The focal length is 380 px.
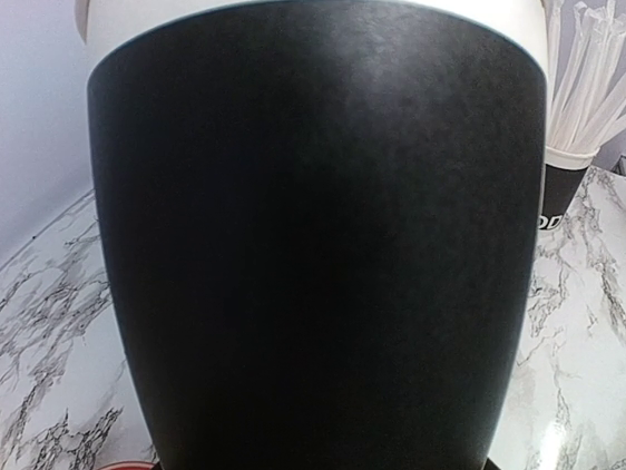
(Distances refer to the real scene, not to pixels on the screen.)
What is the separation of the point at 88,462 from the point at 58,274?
23.9cm

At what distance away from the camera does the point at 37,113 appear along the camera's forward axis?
416mm

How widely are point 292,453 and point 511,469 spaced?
0.772ft

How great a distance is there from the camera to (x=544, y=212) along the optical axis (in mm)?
320

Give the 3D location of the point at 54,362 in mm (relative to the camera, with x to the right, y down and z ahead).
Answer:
(-248, 118, 286)

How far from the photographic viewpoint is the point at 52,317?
326 mm

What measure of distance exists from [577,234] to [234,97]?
427mm

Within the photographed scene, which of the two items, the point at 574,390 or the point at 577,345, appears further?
the point at 577,345

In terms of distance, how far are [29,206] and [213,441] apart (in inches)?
22.32

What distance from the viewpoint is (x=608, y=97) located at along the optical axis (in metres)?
0.23

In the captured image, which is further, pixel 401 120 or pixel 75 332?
pixel 75 332

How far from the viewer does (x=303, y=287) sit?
0.143 ft

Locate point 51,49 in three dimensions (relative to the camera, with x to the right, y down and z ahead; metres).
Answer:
(-0.367, -0.265, 0.399)

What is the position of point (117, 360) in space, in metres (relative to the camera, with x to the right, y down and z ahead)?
(-0.172, 0.108, 0.287)

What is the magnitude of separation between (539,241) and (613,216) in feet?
0.44

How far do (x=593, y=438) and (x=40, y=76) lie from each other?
0.72 metres

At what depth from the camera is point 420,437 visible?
0.159ft

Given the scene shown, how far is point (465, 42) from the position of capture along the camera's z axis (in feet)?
0.13

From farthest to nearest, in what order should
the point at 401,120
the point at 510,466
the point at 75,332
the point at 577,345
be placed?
the point at 75,332 > the point at 577,345 > the point at 510,466 > the point at 401,120

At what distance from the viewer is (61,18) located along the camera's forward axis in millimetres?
392

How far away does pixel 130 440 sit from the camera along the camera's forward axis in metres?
0.23

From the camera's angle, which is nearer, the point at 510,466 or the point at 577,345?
the point at 510,466

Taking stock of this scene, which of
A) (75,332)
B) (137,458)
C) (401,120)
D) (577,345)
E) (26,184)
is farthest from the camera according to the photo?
(26,184)
